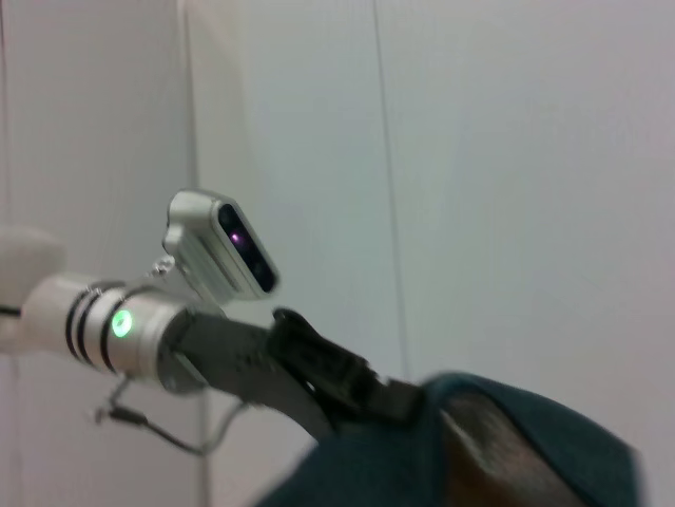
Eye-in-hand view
I'd like the distance from the camera to point [461, 223]. (in cm)
Approx. 58.1 cm.
At what distance from the camera does point [353, 136] appear (cm)?
Approx. 72.3 cm.
Is the distance from the camera to point [407, 57] smaller than the distance from the camera to point [80, 459]? True or false?
True.
Based on this photo, what's the distance between point [461, 223] and point [407, 57] (cm)?
Approx. 17.4 cm.
distance from camera to point [138, 209] (cm)?
Approx. 122.7 cm.
Find which of point [210, 177] and point [373, 100] lies farther from the camera.
Point [210, 177].
What's the straight distance from point [210, 177] over to point [138, 209] (cm)?
Approx. 15.7 cm.
